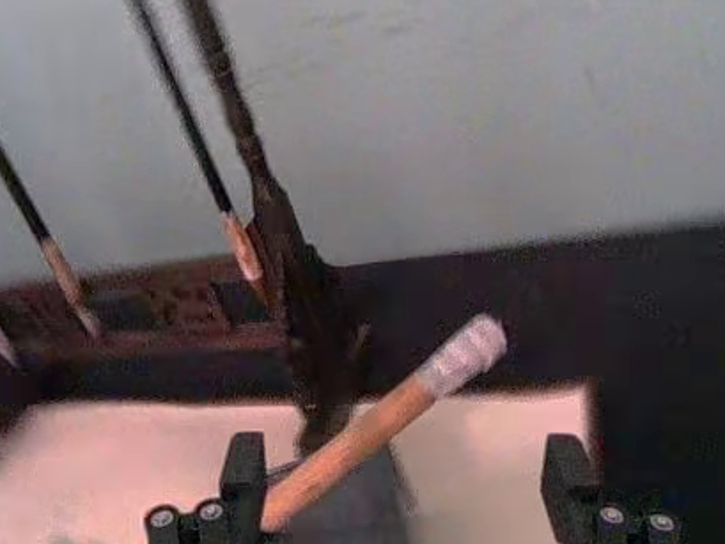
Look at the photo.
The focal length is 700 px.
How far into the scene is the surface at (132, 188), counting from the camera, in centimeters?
Maybe 57 centimeters.
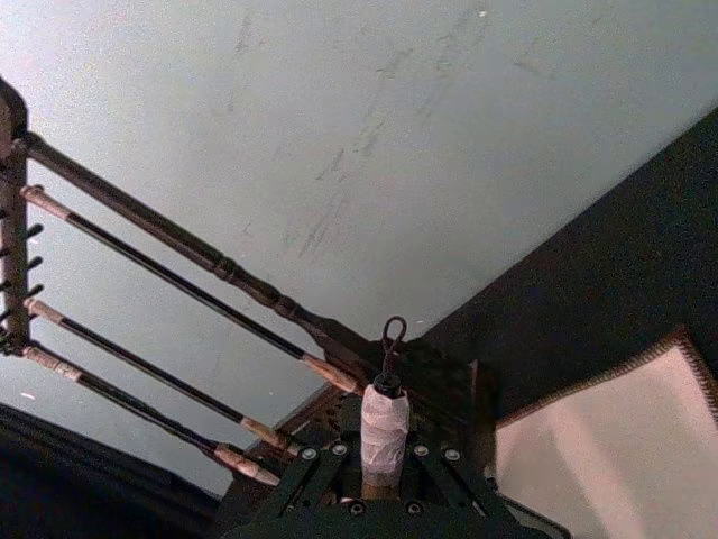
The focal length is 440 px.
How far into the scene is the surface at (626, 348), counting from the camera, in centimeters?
Maybe 24 centimeters.
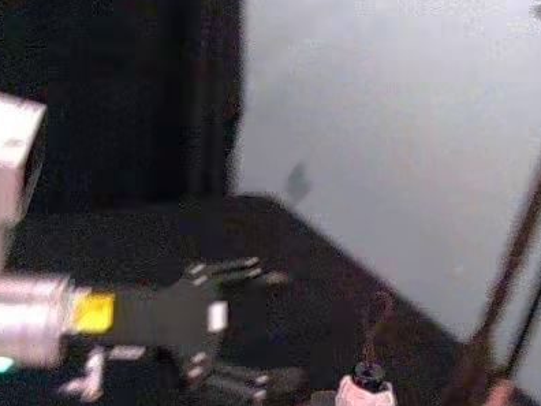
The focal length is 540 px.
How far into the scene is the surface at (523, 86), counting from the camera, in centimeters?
Maybe 48 centimeters.
